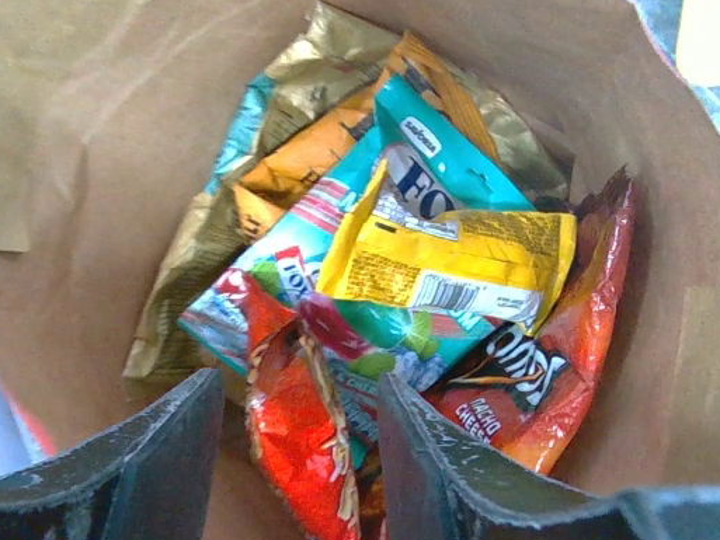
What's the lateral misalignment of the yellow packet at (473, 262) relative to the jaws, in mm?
The lateral move that lines the hand up with the yellow packet at (473, 262) is 67 mm to the right.
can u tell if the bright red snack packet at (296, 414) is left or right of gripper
Compared with the jaws, the bright red snack packet at (296, 414) is off to the left.
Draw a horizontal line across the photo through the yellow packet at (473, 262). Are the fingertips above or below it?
The fingertips appear below the yellow packet at (473, 262) in the photo.
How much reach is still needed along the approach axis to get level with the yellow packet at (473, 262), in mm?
The yellow packet at (473, 262) lies ahead of the gripper tips, along the gripper axis, by 101 mm.
